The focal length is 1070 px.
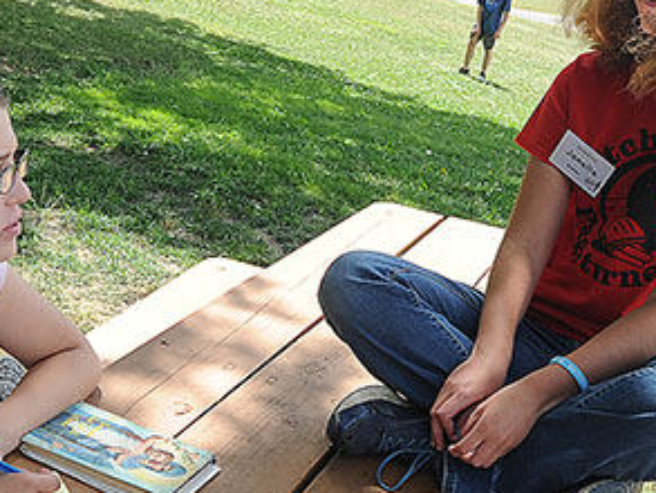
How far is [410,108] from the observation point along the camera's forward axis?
10.9m

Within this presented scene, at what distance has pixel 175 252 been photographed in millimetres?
5071

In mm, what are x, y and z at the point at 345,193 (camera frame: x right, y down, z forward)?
(108, -329, 6747)

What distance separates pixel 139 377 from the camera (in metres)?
2.39

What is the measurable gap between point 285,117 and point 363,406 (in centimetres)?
650

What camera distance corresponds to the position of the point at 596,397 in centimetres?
224

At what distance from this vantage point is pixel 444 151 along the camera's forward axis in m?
8.96

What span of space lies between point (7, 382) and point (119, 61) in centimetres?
760

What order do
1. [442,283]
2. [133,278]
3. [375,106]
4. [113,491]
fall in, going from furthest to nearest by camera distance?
[375,106] > [133,278] > [442,283] > [113,491]

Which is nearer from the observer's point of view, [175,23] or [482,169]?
[482,169]

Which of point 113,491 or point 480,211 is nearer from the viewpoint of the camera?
point 113,491

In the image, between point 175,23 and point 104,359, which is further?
point 175,23

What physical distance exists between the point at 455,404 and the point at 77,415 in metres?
0.79

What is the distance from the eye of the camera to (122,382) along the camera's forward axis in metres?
2.36

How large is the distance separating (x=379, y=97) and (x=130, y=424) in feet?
30.1

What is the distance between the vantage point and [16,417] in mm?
1978

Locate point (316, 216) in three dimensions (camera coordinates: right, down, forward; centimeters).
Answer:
(-7, -17, 617)

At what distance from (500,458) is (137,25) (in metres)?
10.5

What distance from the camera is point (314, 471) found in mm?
2166

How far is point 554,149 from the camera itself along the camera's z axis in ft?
8.65

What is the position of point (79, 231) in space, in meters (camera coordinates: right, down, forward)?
(-1.19, -0.07, 5.03)

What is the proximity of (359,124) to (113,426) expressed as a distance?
727 centimetres

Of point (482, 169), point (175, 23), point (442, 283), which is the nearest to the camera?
point (442, 283)
